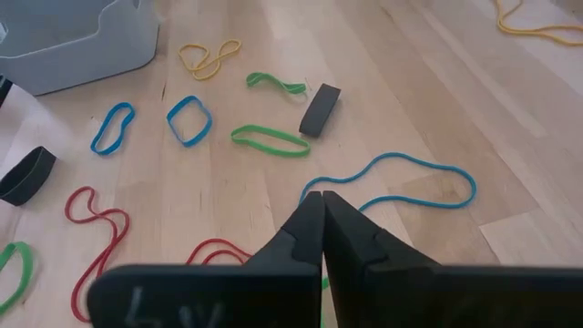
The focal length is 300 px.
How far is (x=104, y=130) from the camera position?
0.33m

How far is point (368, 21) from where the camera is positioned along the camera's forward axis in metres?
0.37

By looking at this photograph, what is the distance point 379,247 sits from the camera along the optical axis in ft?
0.22

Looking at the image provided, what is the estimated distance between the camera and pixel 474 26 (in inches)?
12.94

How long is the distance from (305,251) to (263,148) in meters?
0.21

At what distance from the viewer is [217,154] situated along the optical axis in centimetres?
28.3

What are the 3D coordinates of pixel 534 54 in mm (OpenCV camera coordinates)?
(242, -107, 291)

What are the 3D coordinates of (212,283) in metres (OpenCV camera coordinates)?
(-0.009, 0.014, 0.034)

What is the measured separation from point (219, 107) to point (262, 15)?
180mm

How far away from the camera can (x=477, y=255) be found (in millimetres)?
197

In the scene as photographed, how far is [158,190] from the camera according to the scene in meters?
0.27

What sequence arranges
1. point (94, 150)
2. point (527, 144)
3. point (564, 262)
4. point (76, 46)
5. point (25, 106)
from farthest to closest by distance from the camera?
point (25, 106) > point (76, 46) > point (94, 150) > point (527, 144) > point (564, 262)

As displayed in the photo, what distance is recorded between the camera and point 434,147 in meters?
0.25

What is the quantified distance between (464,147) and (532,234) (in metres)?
0.08

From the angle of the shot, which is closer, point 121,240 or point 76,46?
point 121,240

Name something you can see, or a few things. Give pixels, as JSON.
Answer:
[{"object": "blue band", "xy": [400, 182]}, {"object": "green band", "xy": [270, 139]}]

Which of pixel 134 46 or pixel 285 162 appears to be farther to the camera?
pixel 134 46

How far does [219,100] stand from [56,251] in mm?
204
